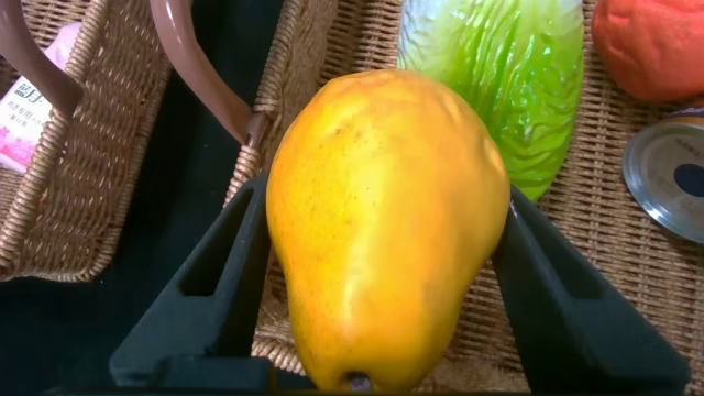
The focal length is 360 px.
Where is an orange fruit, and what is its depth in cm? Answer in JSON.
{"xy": [655, 44], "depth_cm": 16.7}
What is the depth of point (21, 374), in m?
0.22
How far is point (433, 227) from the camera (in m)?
0.07
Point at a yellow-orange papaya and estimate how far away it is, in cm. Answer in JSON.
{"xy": [384, 220], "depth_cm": 6.9}
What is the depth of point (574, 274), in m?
0.08
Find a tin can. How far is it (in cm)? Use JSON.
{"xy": [666, 165], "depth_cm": 17.6}
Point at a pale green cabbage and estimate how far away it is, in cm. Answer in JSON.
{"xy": [501, 76], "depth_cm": 15.2}
